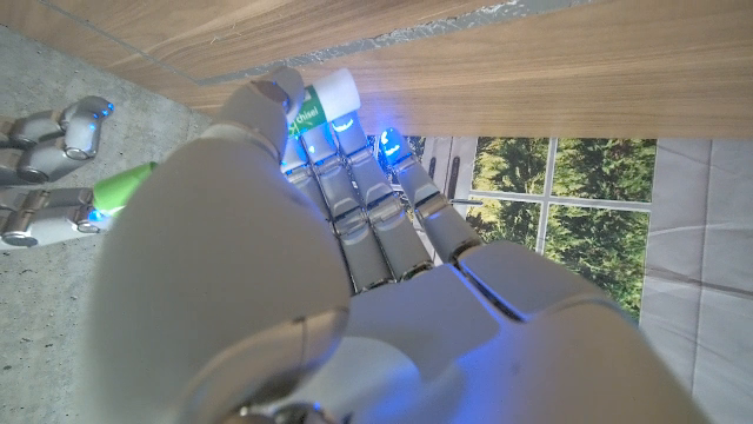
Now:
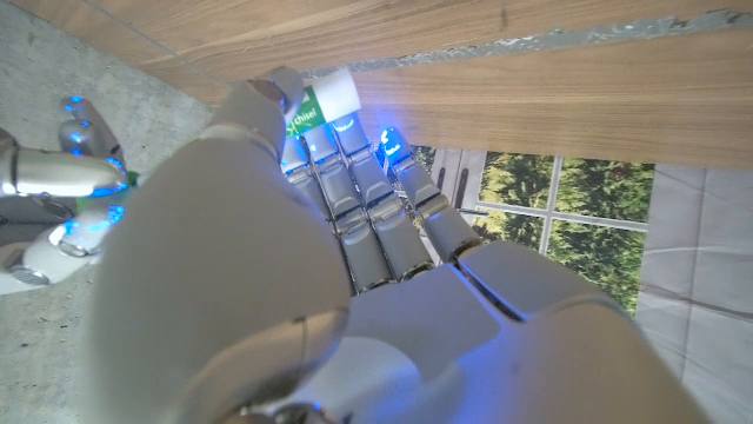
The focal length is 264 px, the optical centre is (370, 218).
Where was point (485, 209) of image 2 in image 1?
[479, 197]
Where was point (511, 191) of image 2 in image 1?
[505, 177]
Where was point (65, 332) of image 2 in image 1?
[50, 351]
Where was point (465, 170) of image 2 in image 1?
[456, 158]
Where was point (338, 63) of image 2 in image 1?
[311, 49]
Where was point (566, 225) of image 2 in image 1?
[564, 210]
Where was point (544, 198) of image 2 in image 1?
[540, 182]
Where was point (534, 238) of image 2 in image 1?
[531, 225]
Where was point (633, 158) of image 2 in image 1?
[633, 134]
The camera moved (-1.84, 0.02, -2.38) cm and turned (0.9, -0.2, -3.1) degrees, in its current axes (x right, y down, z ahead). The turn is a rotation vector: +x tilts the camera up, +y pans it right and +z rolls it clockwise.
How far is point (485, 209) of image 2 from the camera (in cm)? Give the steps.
Match in image 1: (479, 197)
Lens distortion: small
With the camera's turn undone = (479, 197) rotated by (-0.9, 0.2, 3.1) degrees = (481, 207)
Shift in x = 481 − 485 = -4 px, too small to triangulate
Depth by eye ≈ 48.3 cm
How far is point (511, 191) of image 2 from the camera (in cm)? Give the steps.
Match in image 1: (505, 177)
Lens distortion: small
With the camera's turn undone = (505, 177) rotated by (-0.9, 0.2, 3.1) degrees = (508, 189)
Shift in x = 508 − 511 = -3 px, too small to triangulate
Depth by eye ≈ 46.5 cm
